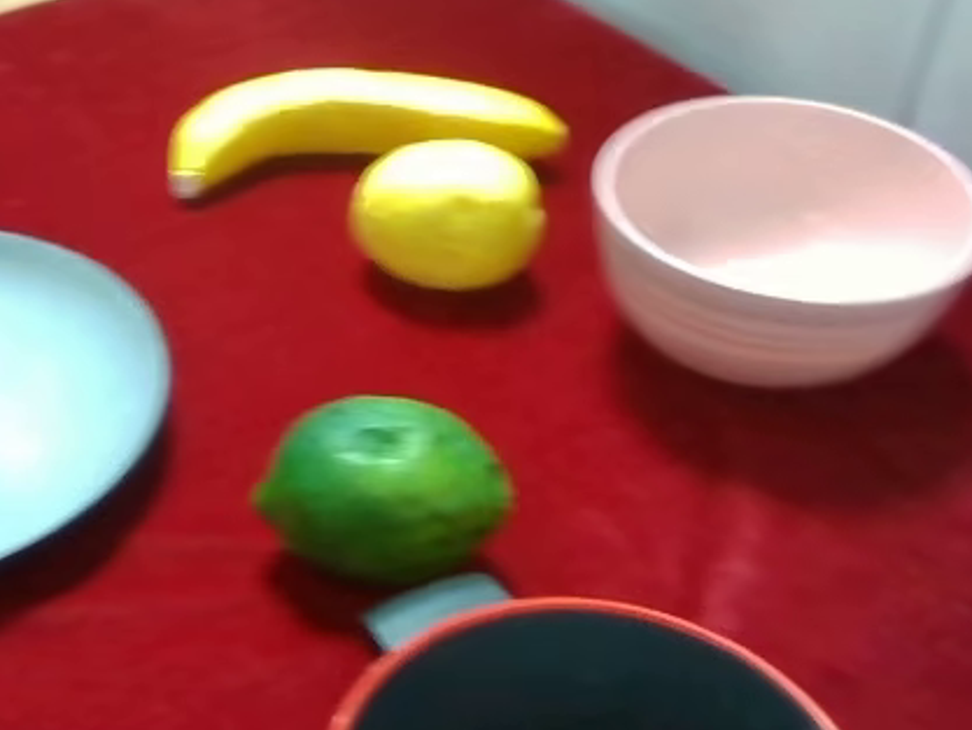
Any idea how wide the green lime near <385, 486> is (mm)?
about 78 mm
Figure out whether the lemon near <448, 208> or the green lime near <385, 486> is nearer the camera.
the green lime
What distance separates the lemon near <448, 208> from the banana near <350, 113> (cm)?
about 13.0 cm
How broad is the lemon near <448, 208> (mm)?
about 86 mm
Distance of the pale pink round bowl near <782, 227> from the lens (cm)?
about 63.8 cm
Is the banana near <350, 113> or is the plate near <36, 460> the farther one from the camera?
the banana
